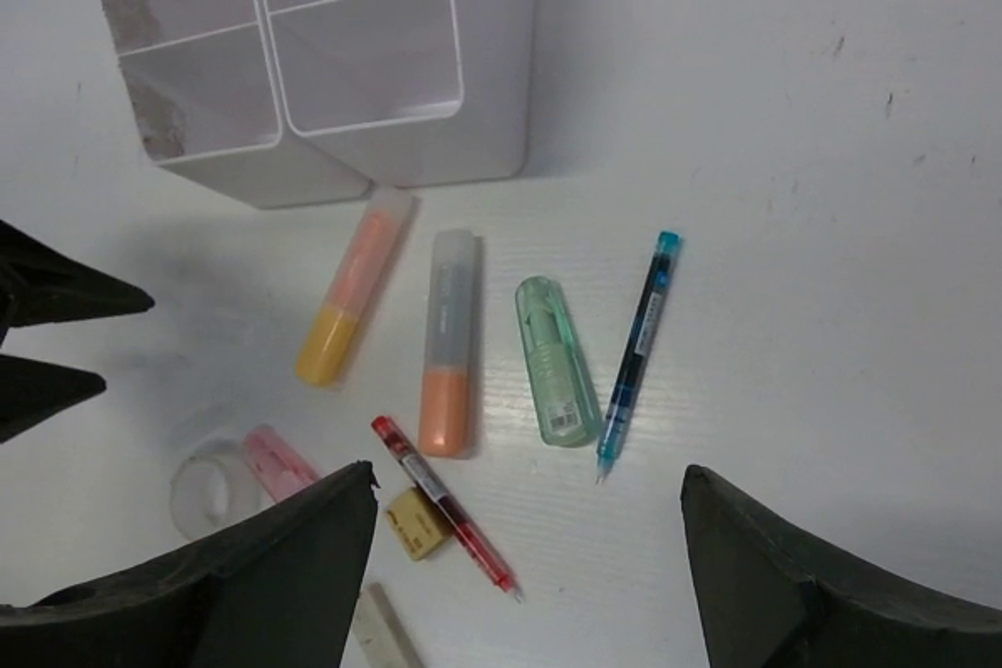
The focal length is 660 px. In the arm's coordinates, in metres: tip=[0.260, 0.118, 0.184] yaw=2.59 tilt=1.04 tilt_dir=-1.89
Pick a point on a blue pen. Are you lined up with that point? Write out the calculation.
Blue pen: at (625, 395)
Spot straight below the gripper: (673, 482)
Error right in the picture ≈ -0.021 m
Error up in the picture ≈ 0.040 m
Picture right, in the arm's axes = (cos(yaw), sin(yaw)) = (cos(2.59), sin(2.59)) = (-0.852, 0.524)
Picture up, in the arm's axes = (-sin(yaw), cos(yaw)) = (-0.524, -0.852)
Move = error right × picture right + error up × picture up = -0.021 × (-0.852, 0.524) + 0.040 × (-0.524, -0.852) = (-0.003, -0.045) m
Goal = tip + move = (0.260, 0.118) + (-0.003, -0.045) = (0.257, 0.073) m
Length of the move = √((-0.003)² + (-0.045)²) = 0.045 m
Lined up (within 0.02 m)? 0.045 ≥ 0.02, so no
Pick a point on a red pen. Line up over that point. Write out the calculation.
Red pen: at (396, 443)
Spot straight below the gripper: (673, 482)
Error right in the picture ≈ -0.143 m
Error up in the picture ≈ 0.019 m
Picture right, in the arm's axes = (cos(yaw), sin(yaw)) = (cos(2.59), sin(2.59)) = (-0.852, 0.524)
Picture up, in the arm's axes = (-sin(yaw), cos(yaw)) = (-0.524, -0.852)
Move = error right × picture right + error up × picture up = -0.143 × (-0.852, 0.524) + 0.019 × (-0.524, -0.852) = (0.112, -0.091) m
Goal = tip + move = (0.260, 0.118) + (0.112, -0.091) = (0.372, 0.027) m
Length of the move = √(0.112² + (-0.091)²) = 0.144 m
Lined up before moving (within 0.02 m)? 0.144 ≥ 0.02, so no
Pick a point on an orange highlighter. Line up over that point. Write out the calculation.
Orange highlighter: at (319, 365)
Spot straight below the gripper: (673, 482)
Error right in the picture ≈ -0.187 m
Error up in the picture ≈ 0.061 m
Picture right, in the arm's axes = (cos(yaw), sin(yaw)) = (cos(2.59), sin(2.59)) = (-0.852, 0.524)
Picture up, in the arm's axes = (-sin(yaw), cos(yaw)) = (-0.524, -0.852)
Move = error right × picture right + error up × picture up = -0.187 × (-0.852, 0.524) + 0.061 × (-0.524, -0.852) = (0.127, -0.150) m
Goal = tip + move = (0.260, 0.118) + (0.127, -0.150) = (0.387, -0.032) m
Length of the move = √(0.127² + (-0.150)²) = 0.197 m
Lined up before moving (within 0.02 m)? 0.197 ≥ 0.02, so no
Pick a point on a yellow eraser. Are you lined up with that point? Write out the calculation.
Yellow eraser: at (420, 527)
Spot straight below the gripper: (673, 482)
Error right in the picture ≈ -0.126 m
Error up in the picture ≈ -0.024 m
Picture right, in the arm's axes = (cos(yaw), sin(yaw)) = (cos(2.59), sin(2.59)) = (-0.852, 0.524)
Picture up, in the arm's axes = (-sin(yaw), cos(yaw)) = (-0.524, -0.852)
Move = error right × picture right + error up × picture up = -0.126 × (-0.852, 0.524) + (-0.024) × (-0.524, -0.852) = (0.120, -0.046) m
Goal = tip + move = (0.260, 0.118) + (0.120, -0.046) = (0.380, 0.072) m
Length of the move = √(0.120² + (-0.046)²) = 0.129 m
Lined up (within 0.02 m)? 0.129 ≥ 0.02, so no
